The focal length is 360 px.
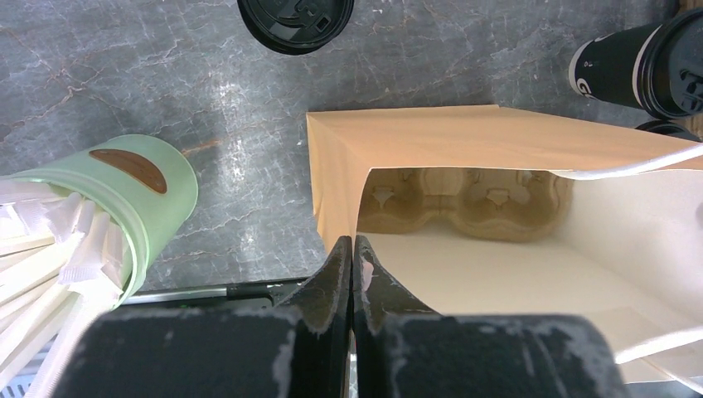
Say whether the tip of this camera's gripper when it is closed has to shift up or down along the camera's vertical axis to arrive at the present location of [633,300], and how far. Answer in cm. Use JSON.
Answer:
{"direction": "down", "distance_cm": 4.9}

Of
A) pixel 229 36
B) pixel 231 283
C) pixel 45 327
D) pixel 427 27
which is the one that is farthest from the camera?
pixel 231 283

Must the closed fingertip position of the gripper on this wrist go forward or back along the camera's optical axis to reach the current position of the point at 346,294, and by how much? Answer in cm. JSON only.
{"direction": "back", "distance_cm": 5.8}

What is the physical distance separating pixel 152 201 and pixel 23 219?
11.7 cm

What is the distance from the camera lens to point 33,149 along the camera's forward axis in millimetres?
338

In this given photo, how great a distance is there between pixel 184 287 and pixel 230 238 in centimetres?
8.2

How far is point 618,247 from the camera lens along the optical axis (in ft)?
0.860

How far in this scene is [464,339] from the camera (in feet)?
0.105

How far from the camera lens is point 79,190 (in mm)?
212

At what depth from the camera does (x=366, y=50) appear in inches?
14.05

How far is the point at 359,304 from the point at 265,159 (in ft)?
1.040

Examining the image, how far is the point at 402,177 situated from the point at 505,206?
4.11 inches

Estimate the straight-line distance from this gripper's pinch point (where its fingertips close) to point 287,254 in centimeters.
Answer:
28.2

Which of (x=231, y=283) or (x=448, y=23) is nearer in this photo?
(x=448, y=23)

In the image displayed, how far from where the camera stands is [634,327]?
22.1 centimetres

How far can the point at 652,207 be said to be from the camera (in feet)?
0.771

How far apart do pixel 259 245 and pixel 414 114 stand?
0.222 metres

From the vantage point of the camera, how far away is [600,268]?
0.898ft

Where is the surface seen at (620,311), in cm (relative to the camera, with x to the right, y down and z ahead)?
(17.3, 7.3, 23.4)

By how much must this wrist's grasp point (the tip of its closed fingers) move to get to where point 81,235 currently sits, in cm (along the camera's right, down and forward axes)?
(-12.3, -0.2, 1.1)

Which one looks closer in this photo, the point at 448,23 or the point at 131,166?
the point at 131,166

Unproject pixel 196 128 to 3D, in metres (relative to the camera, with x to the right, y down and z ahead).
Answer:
(-0.160, -0.071, 0.356)

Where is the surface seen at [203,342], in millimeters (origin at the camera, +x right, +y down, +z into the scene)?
(-14, 13, 32)

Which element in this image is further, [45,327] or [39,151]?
[39,151]

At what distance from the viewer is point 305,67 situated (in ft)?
1.159

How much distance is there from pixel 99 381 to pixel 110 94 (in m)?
0.386

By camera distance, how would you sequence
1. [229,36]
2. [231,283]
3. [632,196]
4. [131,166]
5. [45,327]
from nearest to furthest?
[45,327] < [632,196] < [131,166] < [229,36] < [231,283]
